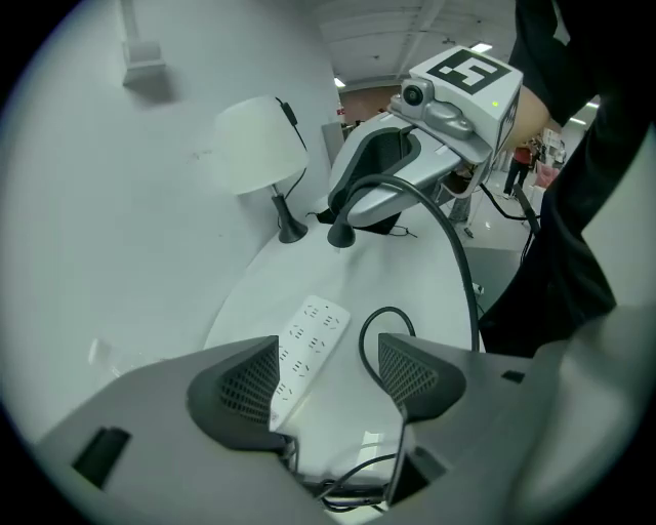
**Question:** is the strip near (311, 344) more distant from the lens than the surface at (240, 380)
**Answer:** yes

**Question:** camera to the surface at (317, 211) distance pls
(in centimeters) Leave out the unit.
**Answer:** 54

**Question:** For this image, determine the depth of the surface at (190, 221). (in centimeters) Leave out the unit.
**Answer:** 26

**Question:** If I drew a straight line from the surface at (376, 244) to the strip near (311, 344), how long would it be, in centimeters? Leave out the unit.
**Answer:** 27

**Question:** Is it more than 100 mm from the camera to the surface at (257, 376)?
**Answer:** no

